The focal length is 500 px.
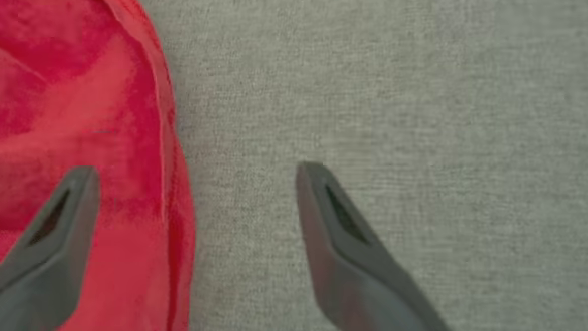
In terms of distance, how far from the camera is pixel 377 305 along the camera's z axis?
0.080 meters

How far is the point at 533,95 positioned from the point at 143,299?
0.141 metres

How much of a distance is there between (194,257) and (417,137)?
0.084 metres

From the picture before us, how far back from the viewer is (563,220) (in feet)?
0.514

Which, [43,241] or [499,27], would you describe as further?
[499,27]

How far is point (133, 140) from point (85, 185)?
79 mm

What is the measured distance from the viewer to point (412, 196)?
16.6 cm

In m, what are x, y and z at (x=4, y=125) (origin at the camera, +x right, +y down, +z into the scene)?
(-0.105, -0.014, 0.163)

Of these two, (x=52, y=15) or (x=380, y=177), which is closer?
(x=380, y=177)

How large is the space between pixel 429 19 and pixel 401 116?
0.048 metres

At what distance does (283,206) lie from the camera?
170 millimetres

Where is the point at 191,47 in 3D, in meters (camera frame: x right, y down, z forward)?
(-0.045, -0.053, 0.215)

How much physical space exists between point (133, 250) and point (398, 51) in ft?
0.399

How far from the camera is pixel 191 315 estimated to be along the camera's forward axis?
0.156 m

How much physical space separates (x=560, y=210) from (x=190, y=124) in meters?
0.121

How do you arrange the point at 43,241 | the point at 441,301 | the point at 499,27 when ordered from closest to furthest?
1. the point at 43,241
2. the point at 441,301
3. the point at 499,27

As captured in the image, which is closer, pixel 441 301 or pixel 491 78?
pixel 441 301

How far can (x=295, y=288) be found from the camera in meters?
0.157

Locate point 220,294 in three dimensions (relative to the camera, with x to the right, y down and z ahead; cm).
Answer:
(-2.3, 4.1, 15.8)

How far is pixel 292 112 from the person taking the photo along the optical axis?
0.616 ft

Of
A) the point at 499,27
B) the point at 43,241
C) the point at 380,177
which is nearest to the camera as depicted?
the point at 43,241

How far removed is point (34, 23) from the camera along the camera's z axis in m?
0.198

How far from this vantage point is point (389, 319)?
0.078 m
